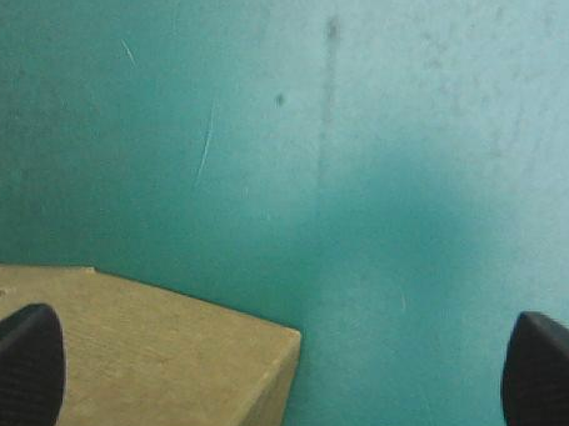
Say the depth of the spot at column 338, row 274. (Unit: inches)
Roughly 10.8 in.
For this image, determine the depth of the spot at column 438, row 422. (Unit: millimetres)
Somewhere near 271 mm.
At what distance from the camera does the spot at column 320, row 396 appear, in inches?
The camera is 11.0 in from the spot at column 320, row 396.
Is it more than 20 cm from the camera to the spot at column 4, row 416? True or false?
false
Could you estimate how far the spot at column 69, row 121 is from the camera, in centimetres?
Looks like 29.2 cm.
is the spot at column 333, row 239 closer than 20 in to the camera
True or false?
true
